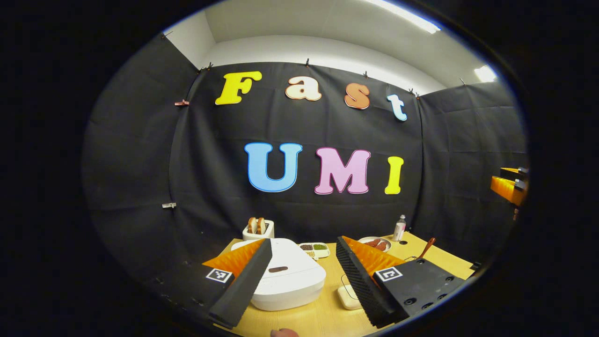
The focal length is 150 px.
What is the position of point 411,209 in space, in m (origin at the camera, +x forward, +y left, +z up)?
(0.875, -0.833, -0.321)

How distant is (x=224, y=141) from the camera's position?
788mm

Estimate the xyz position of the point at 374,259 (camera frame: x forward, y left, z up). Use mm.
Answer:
(87, -57, -77)

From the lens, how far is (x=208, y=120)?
0.77m

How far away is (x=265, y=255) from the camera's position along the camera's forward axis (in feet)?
0.39

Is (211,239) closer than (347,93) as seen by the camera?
Yes

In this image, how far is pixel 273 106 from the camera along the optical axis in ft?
2.75

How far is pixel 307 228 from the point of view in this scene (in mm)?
826

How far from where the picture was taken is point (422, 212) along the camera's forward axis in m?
0.84

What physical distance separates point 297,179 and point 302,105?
53.0 centimetres

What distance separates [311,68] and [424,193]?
1385mm

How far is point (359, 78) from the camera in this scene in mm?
908

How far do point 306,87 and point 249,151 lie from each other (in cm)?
62.0

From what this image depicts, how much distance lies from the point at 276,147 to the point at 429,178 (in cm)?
115.6

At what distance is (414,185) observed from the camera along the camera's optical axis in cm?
87.8

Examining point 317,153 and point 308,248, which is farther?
point 317,153

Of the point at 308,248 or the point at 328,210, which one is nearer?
the point at 308,248

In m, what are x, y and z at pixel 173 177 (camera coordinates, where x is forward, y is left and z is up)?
(0.674, 0.784, -0.036)

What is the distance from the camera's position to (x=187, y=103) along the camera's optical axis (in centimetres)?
71.4

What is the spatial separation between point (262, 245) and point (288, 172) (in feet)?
2.35

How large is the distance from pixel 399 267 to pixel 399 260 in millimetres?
20
